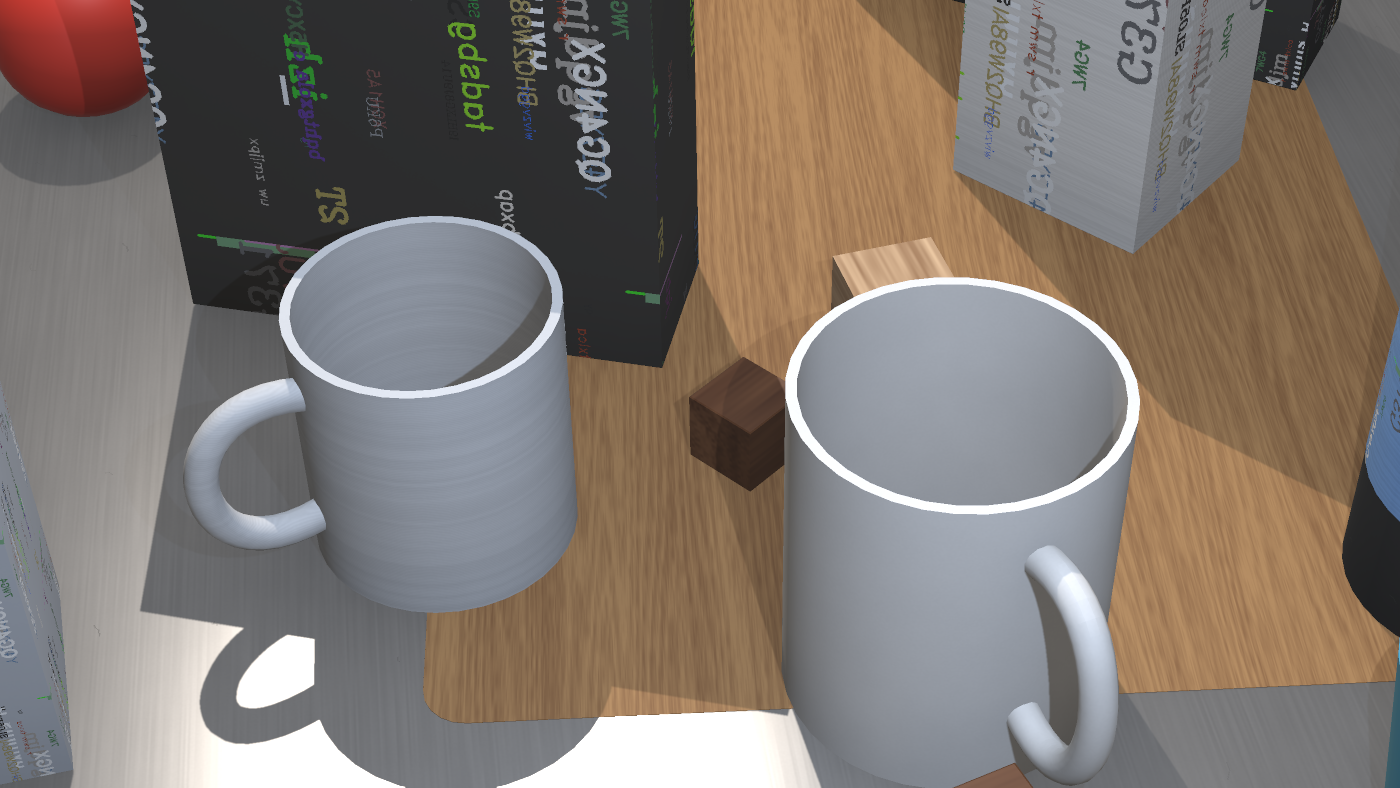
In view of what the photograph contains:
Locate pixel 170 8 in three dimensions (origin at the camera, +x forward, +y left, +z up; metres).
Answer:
(0.713, 0.161, 0.117)

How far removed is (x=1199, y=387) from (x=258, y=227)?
1.015 ft

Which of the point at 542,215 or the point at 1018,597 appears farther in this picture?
the point at 542,215

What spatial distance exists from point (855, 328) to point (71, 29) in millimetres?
351

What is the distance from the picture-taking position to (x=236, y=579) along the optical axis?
0.701 m

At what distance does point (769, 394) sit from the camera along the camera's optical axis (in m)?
0.721

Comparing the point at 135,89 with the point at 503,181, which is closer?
the point at 503,181

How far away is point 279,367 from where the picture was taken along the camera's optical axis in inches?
30.38

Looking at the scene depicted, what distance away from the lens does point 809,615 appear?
2.049 ft

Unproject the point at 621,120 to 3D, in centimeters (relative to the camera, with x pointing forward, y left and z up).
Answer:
(70.3, 2.3, 8.2)

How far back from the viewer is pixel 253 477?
73.3cm

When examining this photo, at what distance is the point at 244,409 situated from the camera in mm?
648

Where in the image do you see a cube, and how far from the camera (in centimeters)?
(740, 423), 71.1 centimeters

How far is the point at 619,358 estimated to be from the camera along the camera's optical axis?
76.9 cm

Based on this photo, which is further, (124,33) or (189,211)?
(124,33)

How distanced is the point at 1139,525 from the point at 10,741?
33.3 centimetres

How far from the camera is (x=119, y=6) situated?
840 mm

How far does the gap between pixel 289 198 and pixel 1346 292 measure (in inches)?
13.89
